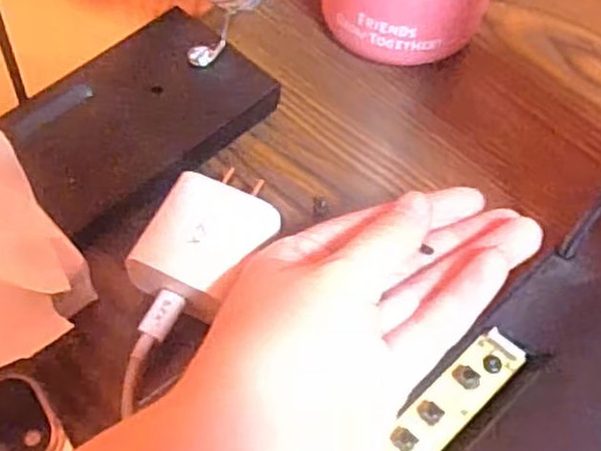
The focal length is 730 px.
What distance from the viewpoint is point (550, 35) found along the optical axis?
360mm

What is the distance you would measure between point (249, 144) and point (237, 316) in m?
0.120

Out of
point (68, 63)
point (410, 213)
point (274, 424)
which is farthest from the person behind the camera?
point (68, 63)

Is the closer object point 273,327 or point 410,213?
point 273,327

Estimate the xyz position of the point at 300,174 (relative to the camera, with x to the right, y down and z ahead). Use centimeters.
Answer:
(0.0, -2.1, 30.3)

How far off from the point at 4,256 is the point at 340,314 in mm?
107

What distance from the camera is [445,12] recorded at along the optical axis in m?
0.314

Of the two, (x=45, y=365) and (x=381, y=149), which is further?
(x=381, y=149)

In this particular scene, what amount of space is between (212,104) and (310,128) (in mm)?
43

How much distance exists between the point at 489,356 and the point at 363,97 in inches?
5.24

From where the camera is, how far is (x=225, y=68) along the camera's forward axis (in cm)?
31.3

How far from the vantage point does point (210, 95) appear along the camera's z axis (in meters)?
0.306

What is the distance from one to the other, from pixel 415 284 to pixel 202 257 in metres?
0.071

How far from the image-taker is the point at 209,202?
260mm

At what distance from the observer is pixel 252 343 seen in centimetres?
19.0

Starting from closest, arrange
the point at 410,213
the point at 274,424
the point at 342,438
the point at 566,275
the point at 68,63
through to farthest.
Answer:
the point at 274,424, the point at 342,438, the point at 410,213, the point at 566,275, the point at 68,63

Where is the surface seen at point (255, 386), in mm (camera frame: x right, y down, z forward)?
(-11, 40, 181)

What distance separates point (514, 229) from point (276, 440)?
10.3cm

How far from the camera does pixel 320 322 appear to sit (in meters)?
0.199

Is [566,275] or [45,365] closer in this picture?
[45,365]

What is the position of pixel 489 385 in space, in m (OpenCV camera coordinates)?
(0.061, 0.052, 0.245)

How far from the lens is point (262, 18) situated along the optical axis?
0.346 m

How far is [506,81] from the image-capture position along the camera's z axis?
34.5 cm
